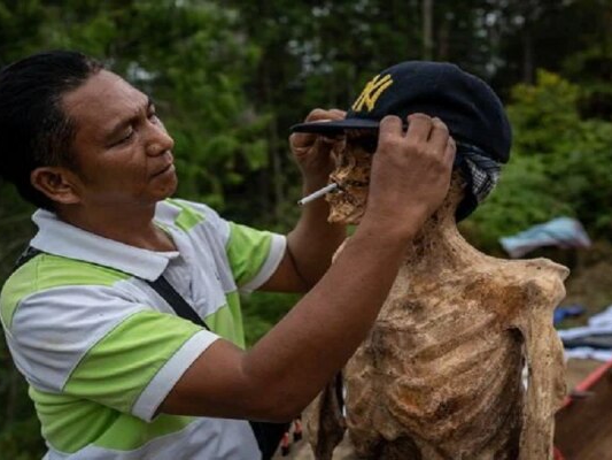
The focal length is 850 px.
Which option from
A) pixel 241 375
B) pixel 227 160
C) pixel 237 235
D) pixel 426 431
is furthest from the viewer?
pixel 227 160

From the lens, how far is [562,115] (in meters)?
11.8

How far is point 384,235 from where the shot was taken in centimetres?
129

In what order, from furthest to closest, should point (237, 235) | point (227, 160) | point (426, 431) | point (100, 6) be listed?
point (227, 160)
point (100, 6)
point (237, 235)
point (426, 431)

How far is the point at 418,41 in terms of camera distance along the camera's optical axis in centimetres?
1393

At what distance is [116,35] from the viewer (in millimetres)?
5922

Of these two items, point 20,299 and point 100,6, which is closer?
point 20,299

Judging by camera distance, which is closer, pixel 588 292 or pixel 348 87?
pixel 588 292

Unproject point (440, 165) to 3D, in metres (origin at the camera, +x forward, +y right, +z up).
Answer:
(1.35, 0.21, 0.10)

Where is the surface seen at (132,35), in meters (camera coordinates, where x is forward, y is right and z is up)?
(6.08, -1.25, 1.40)

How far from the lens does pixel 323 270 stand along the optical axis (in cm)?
211

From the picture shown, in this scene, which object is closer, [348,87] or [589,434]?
[589,434]

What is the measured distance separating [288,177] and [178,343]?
11285mm

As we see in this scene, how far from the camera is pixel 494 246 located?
859 cm

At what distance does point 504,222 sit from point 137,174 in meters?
7.79

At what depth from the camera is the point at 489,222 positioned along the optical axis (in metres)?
8.86

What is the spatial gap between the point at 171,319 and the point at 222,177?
698cm

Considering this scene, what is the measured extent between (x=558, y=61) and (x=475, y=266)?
16.9 m

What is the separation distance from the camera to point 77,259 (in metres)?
1.56

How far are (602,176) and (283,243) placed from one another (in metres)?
8.93

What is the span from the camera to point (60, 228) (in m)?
1.61

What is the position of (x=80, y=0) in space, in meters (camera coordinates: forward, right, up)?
(5.93, -1.59, 1.62)

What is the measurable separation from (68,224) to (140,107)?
0.27 metres
